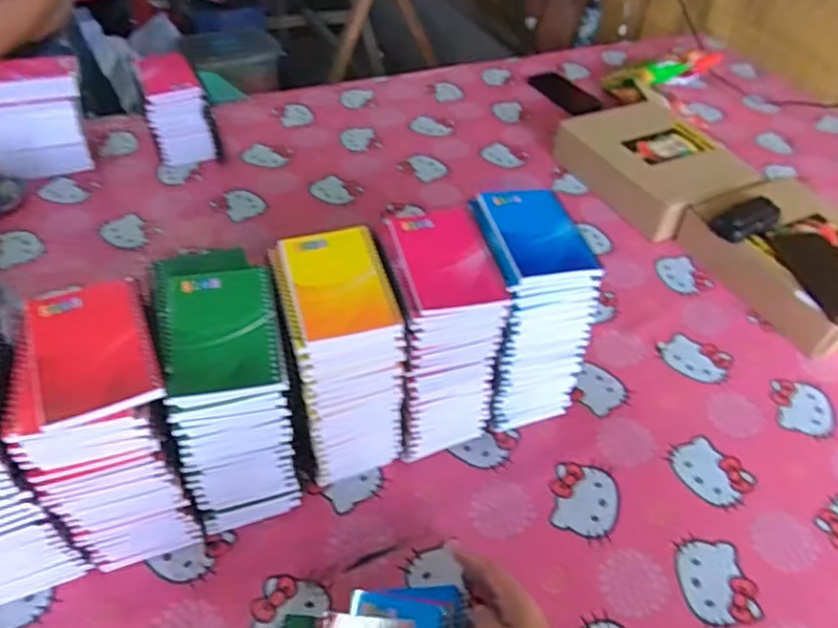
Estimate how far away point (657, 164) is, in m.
0.976
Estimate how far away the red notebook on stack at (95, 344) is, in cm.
47.1
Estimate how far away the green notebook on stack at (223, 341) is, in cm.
49.6
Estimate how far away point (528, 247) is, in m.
0.590
